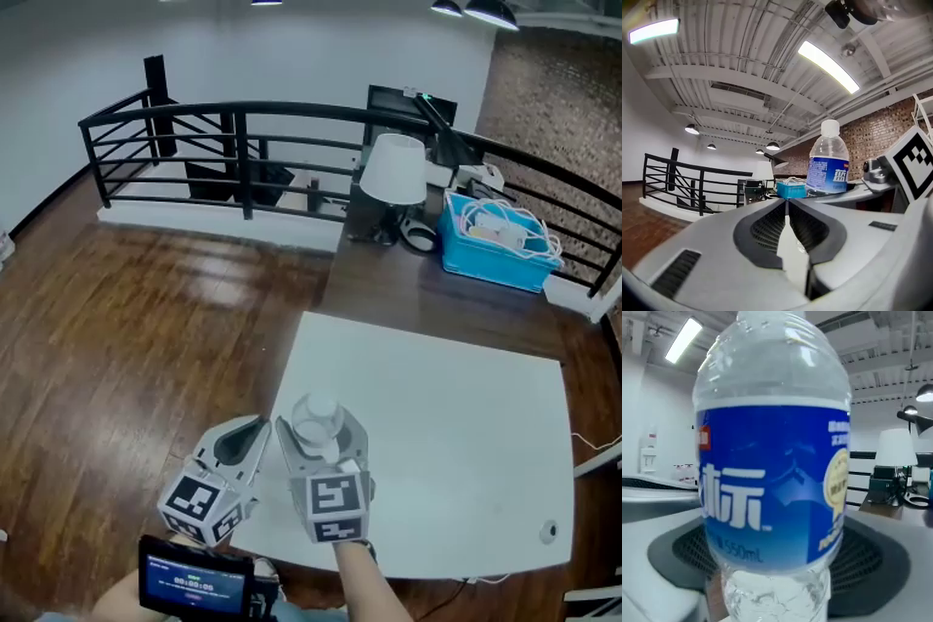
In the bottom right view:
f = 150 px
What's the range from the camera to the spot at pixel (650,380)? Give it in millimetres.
Maybe 2001 mm.

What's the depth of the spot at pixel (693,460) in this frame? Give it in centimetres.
About 298.9 cm from the camera.

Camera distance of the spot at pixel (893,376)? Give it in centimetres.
It's roughly 272.1 cm from the lens.

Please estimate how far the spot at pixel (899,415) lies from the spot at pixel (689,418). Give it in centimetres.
That's roughly 339.1 cm.

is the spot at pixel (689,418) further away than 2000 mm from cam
Yes.

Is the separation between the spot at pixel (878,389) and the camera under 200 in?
Yes.

